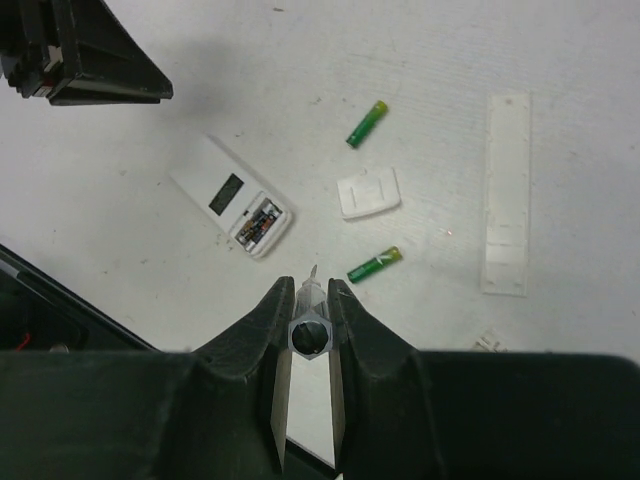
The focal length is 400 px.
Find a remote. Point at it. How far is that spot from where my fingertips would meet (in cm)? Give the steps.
Where the fingertips would meet: pixel (310, 288), depth ≈ 14.9 cm
Remote: pixel (221, 190), depth ≈ 35.4 cm
Ahead = object depth − fingertip depth = 35.4 − 14.9 = 20.5 cm
Right of the fingertips ≈ -8.4 cm
Down from the fingertips ≈ -6.2 cm
Straight-line distance = √(ahead² + right² + down²) = √(20.5² + (-8.4)² + (-6.2)²) = 23.0 cm
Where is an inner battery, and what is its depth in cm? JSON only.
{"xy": [259, 222], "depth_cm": 33.7}
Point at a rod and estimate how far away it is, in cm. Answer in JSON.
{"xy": [307, 334], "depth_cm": 10.6}
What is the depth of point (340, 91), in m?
0.341
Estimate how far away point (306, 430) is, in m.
0.302
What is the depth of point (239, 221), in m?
0.343
